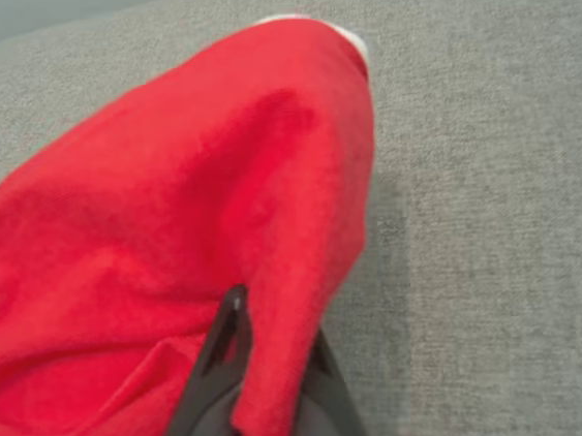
Q: how far is the spot at pixel (404, 116) from the spot at pixel (385, 175) in real life
(A) 0.045 meters (B) 0.078 meters (C) 0.026 meters
A: C
Q: The spot at pixel (385, 175) — depth?
(A) 0.162 meters (B) 0.084 meters
A: A
Q: Say how far the spot at pixel (226, 173) is from the fabric located at (120, 278).
(A) 0.012 meters (B) 0.023 meters (C) 0.086 meters (D) 0.045 meters
A: D
Q: How far off is the spot at pixel (478, 100) from the spot at pixel (325, 396)?
(A) 0.130 meters (B) 0.273 meters (C) 0.188 meters
A: A
Q: How far back from the lens is the fabric located at (120, 278)?
(A) 0.062 meters (B) 0.131 meters
A: B
